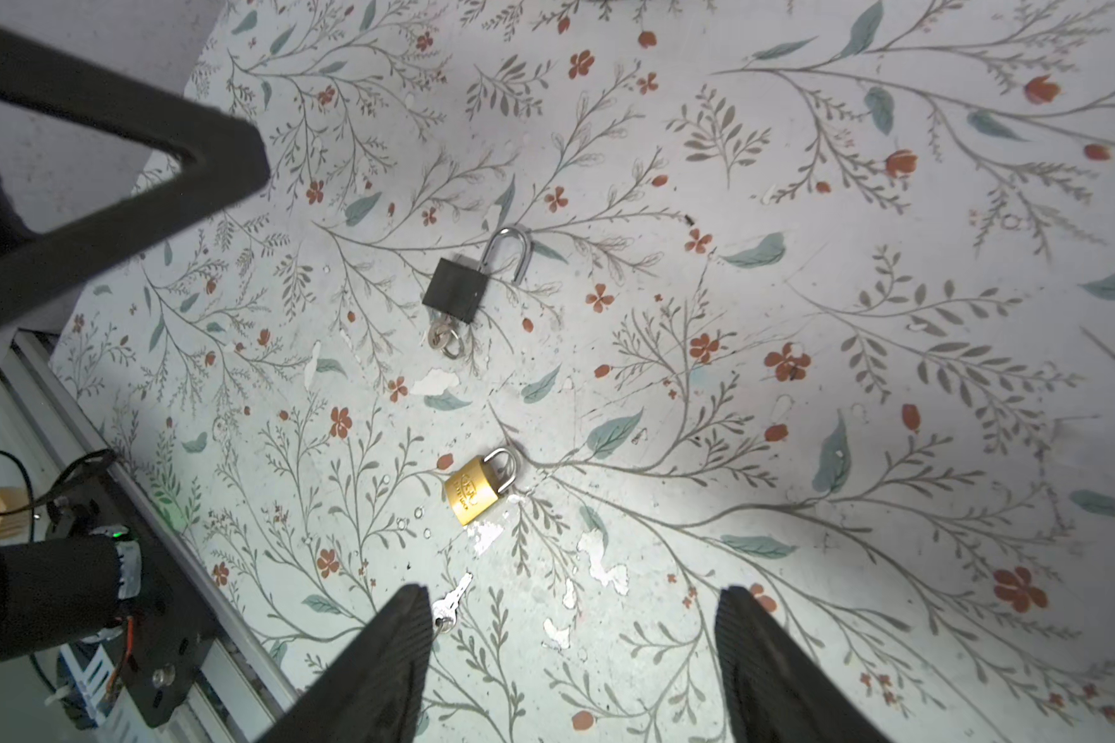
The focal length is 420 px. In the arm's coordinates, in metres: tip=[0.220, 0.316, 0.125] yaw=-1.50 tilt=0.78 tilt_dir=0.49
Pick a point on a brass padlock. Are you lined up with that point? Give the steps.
Brass padlock: at (475, 489)
Going straight down, the gripper lands at: (659, 541)
Error right in the picture ≈ -0.089 m
Error up in the picture ≈ 0.021 m
Picture right, in the arm's axes = (cos(yaw), sin(yaw)) = (cos(-1.50), sin(-1.50)) = (0.071, -0.997)
Picture up, in the arm's axes = (-sin(yaw), cos(yaw)) = (0.997, 0.071)
Move = error right · picture right + error up · picture up = -0.089 · (0.071, -0.997) + 0.021 · (0.997, 0.071) = (0.015, 0.090) m
New position = tip + move = (0.220, 0.316) + (0.015, 0.090) = (0.235, 0.406) m
Distance to move = √(0.015² + 0.090²) = 0.091 m
Lined up (within 0.02 m)? 0.091 ≥ 0.02, so no
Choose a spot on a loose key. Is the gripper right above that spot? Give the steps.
Loose key: at (449, 606)
Going straight down, the gripper lands at: (659, 541)
Error right in the picture ≈ -0.110 m
Error up in the picture ≈ -0.034 m
Picture right, in the arm's axes = (cos(yaw), sin(yaw)) = (cos(-1.50), sin(-1.50)) = (0.071, -0.997)
Picture up, in the arm's axes = (-sin(yaw), cos(yaw)) = (0.997, 0.071)
Move = error right · picture right + error up · picture up = -0.110 · (0.071, -0.997) + (-0.034) · (0.997, 0.071) = (-0.042, 0.107) m
New position = tip + move = (0.220, 0.316) + (-0.042, 0.107) = (0.178, 0.423) m
Distance to move = √((-0.042)² + 0.107²) = 0.115 m
Lined up (within 0.02 m)? 0.115 ≥ 0.02, so no
